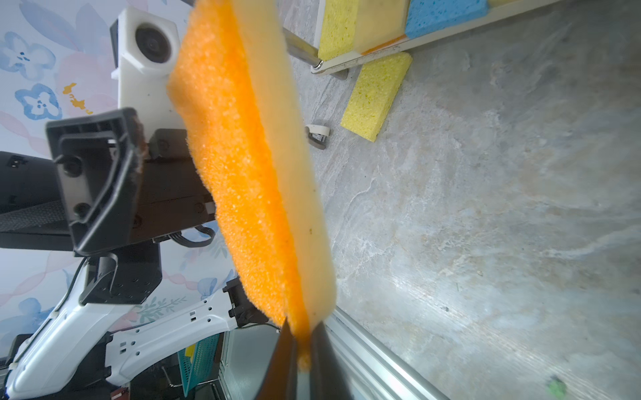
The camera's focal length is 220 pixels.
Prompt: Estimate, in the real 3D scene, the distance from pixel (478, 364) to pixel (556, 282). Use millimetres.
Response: about 117 millimetres

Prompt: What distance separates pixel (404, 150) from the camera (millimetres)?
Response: about 332 millimetres

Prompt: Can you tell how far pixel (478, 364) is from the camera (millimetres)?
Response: about 255 millimetres

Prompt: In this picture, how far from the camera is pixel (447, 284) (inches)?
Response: about 11.1 inches

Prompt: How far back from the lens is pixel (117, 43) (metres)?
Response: about 0.149 metres

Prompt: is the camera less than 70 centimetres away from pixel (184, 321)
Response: yes

